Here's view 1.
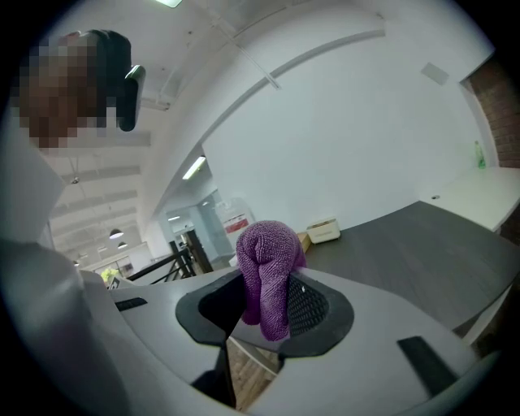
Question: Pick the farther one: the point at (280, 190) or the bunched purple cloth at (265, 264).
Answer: Of the pair the point at (280, 190) and the bunched purple cloth at (265, 264), the one farther out is the point at (280, 190).

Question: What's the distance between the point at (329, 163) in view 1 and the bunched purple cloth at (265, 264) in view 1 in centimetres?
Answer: The segment joining the point at (329, 163) in view 1 and the bunched purple cloth at (265, 264) in view 1 has a length of 85.4 cm.

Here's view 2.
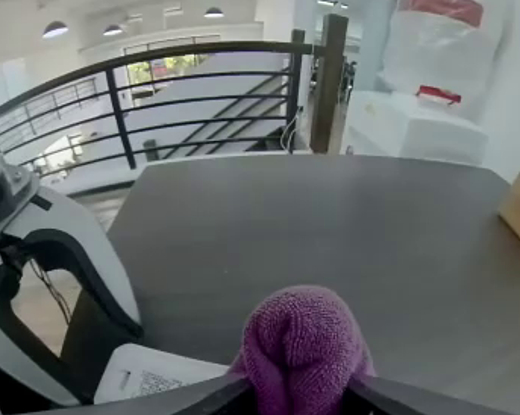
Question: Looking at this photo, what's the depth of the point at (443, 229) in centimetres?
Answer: The camera depth at the point at (443, 229) is 23.3 cm.

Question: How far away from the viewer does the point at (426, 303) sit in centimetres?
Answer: Measured from the camera, the point at (426, 303) is 15.0 cm away.

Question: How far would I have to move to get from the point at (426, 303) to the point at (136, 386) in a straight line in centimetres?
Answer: A string stretched from the point at (426, 303) to the point at (136, 386) would measure 22.2 cm.

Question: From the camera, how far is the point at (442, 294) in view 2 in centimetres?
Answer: The point at (442, 294) in view 2 sits 15.6 cm from the camera.

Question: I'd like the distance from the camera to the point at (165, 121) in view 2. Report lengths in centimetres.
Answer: By my estimate, the point at (165, 121) in view 2 is 255.6 cm from the camera.

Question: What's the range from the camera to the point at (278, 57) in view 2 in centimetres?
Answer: The depth of the point at (278, 57) in view 2 is 248.4 cm.

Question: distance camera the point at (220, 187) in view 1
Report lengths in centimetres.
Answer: Along the camera's viewing axis, the point at (220, 187) in view 1 is 124.3 cm out.

